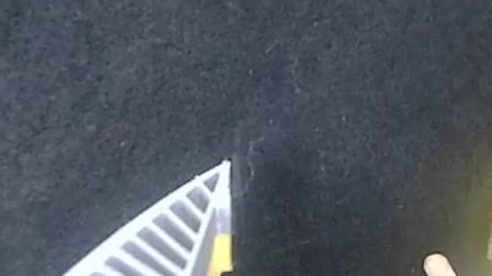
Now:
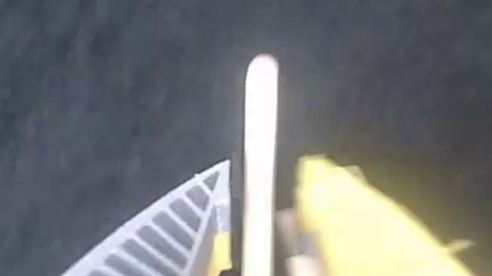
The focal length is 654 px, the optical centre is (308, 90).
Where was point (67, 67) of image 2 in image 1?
[271, 81]
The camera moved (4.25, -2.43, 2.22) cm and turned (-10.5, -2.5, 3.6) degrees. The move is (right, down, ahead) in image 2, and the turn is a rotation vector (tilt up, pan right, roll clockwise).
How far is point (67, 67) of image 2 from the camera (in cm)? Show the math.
Same point in image 1: (271, 81)
Lens distortion: small
With the camera's turn undone = (271, 81) rotated by (10.5, 2.5, -3.6) degrees = (295, -39)
Shift in x = 295 - 67 = 228 px
Pixels from centre = 295 - 308 = -13 px
Depth = (focal length × move right - pixels from centre × move ahead) / shift = (654 × 4.25 - (-13) × 2.22) / 228 = (2779.5 - (-28.86)) / 228 = 2808.36 / 228 = 12.3 cm
